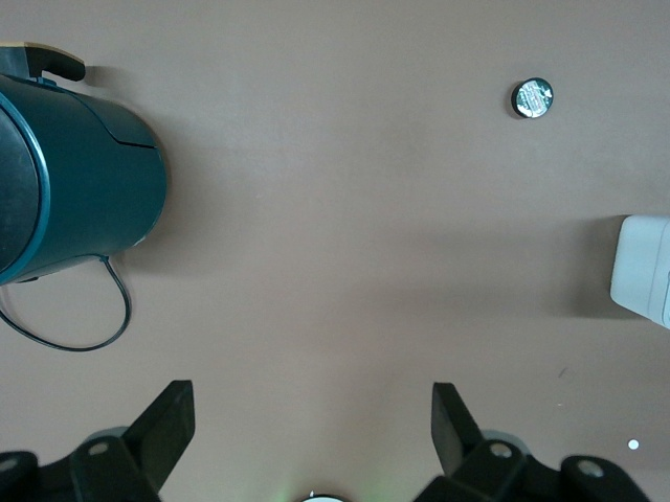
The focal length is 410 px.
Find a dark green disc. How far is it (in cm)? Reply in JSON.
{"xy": [532, 99], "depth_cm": 57.3}
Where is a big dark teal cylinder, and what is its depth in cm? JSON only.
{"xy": [74, 188], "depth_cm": 40.1}
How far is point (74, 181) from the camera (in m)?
0.40
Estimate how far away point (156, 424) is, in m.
0.12
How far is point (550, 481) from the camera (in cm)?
10.0
